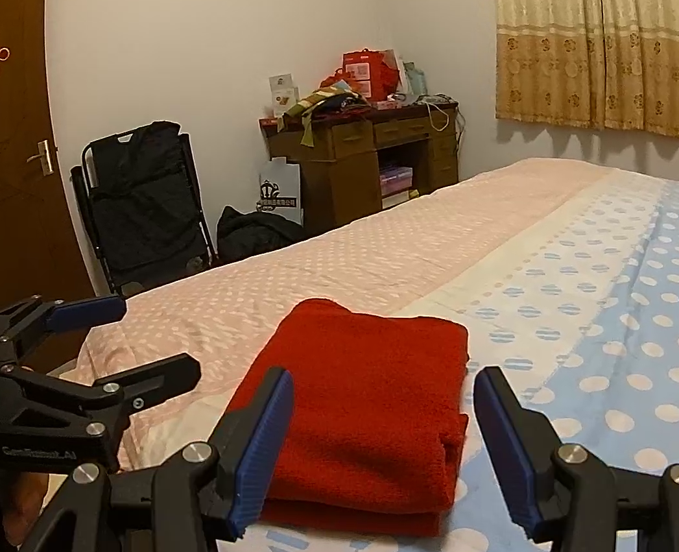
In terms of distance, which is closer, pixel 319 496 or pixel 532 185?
pixel 319 496

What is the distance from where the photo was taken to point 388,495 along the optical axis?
21.6 cm

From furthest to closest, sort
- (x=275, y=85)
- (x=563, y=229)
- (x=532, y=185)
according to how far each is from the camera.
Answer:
(x=275, y=85)
(x=532, y=185)
(x=563, y=229)

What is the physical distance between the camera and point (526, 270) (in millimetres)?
541

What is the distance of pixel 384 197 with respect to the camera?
2.141m

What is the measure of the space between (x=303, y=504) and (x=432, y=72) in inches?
106.83

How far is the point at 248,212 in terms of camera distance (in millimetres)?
2273

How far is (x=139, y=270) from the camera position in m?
1.667

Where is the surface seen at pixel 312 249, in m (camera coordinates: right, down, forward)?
(-0.047, -0.046, 0.703)

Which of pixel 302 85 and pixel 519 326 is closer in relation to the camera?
pixel 519 326

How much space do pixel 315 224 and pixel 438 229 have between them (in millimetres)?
1338

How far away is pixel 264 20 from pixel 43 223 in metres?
1.605

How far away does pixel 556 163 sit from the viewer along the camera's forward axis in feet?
4.098

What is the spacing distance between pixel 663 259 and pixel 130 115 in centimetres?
211.8

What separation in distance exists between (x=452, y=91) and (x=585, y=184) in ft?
5.508

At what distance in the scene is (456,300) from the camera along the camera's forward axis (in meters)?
0.497

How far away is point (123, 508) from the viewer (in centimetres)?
6.9

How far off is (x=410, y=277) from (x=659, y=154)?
6.143 feet

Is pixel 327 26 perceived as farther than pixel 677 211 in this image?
Yes

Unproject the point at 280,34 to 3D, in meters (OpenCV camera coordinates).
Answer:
(-0.381, -1.417, 2.064)

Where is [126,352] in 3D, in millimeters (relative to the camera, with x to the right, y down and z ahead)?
(-269, 95, 451)

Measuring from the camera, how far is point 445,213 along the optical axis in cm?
82.3

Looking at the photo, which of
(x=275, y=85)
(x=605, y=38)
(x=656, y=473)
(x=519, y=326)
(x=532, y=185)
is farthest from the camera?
(x=275, y=85)
